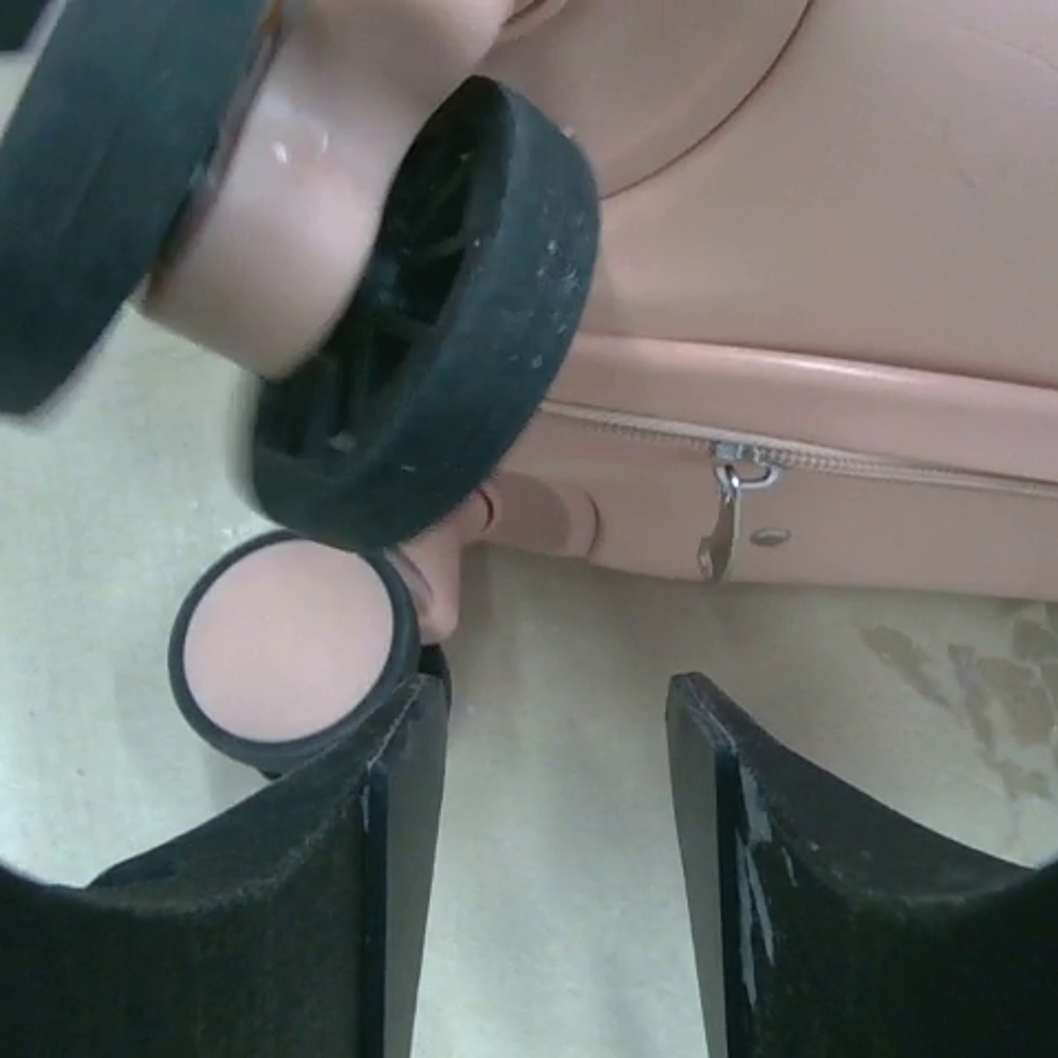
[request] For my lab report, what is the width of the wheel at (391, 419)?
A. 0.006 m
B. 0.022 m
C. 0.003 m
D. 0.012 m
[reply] B
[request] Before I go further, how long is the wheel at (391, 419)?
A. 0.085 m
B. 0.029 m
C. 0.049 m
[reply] C
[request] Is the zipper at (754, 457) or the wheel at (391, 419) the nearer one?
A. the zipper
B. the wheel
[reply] B
